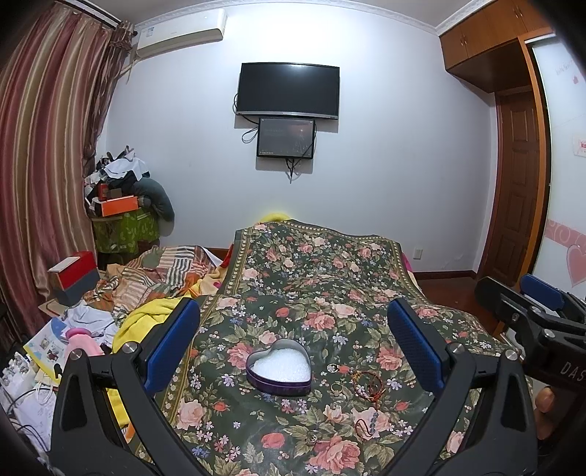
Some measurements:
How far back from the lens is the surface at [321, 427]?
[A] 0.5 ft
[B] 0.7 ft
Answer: B
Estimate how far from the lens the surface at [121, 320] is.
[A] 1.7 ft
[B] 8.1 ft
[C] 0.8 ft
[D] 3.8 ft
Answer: A
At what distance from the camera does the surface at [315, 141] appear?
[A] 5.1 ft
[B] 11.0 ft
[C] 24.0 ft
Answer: A
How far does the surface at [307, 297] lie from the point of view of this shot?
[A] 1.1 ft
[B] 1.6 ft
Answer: B
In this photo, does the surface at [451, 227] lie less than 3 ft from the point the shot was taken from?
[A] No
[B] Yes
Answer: A
